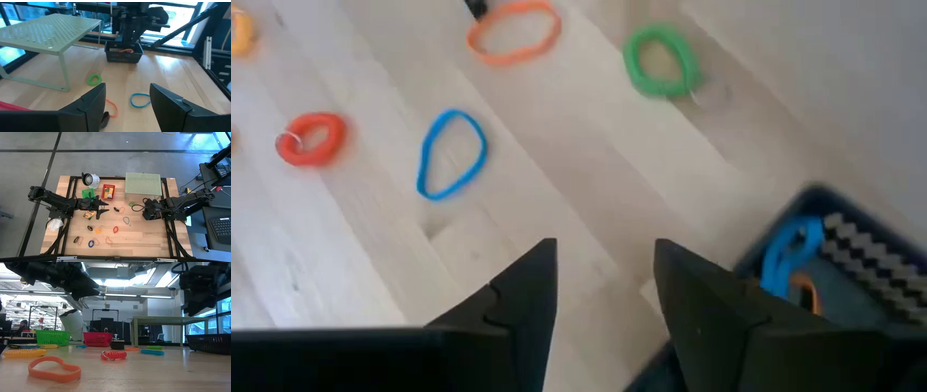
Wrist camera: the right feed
Is the black basket at column 824, row 235 positioned less than 30 cm from the arm's fingertips? yes
